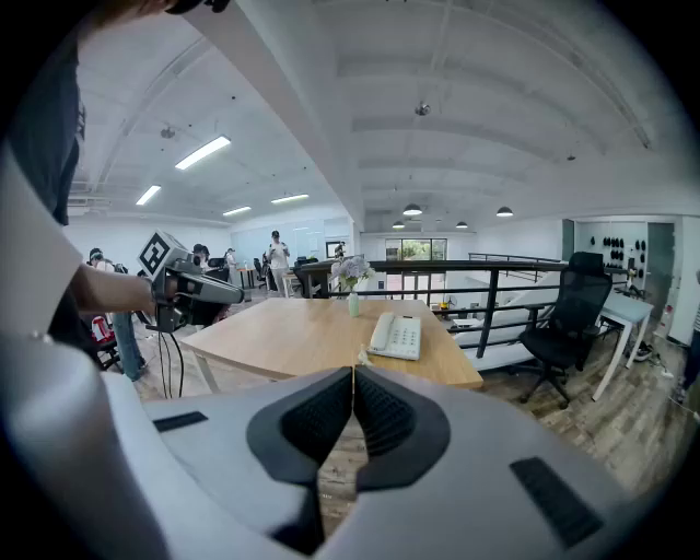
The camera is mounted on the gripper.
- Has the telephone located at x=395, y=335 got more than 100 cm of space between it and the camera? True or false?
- false
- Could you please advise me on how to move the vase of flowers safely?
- Grip the vase gently around its body and keep it upright so that it doesn't tip or spill.
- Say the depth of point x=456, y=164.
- 330.6 cm
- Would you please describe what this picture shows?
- A gripper's dark jaws point toward a wooden table with an off-white object with buttons and some flowers on it, in a bright open office with people, chairs and a black railing.
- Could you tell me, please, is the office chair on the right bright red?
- No, it's black.
